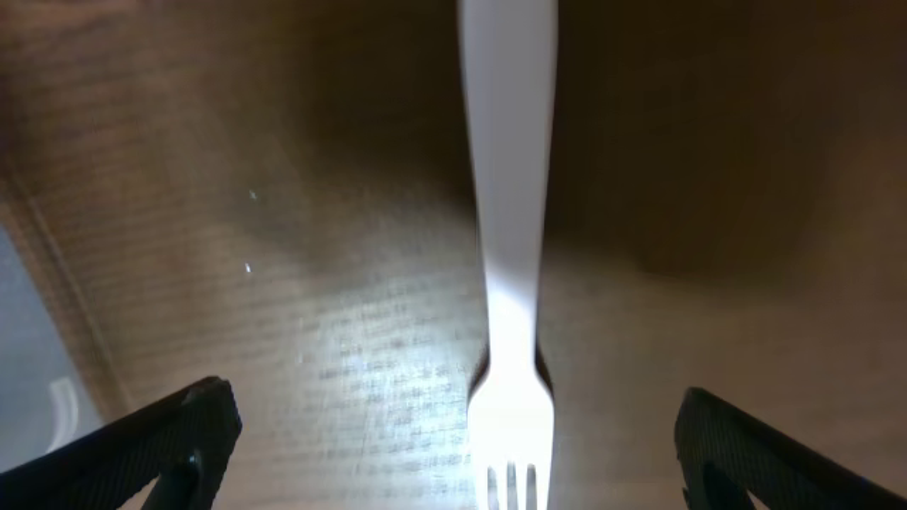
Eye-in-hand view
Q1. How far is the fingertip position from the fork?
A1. Roughly 9.2 centimetres

